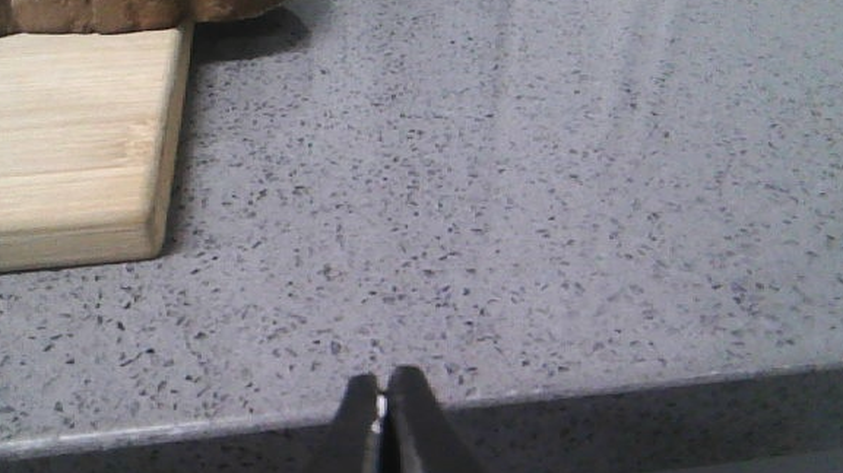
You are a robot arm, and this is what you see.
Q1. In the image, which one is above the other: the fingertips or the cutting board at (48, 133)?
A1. the cutting board at (48, 133)

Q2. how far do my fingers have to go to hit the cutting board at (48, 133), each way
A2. 9.6 cm left, 2.5 cm up, 10.0 cm forward

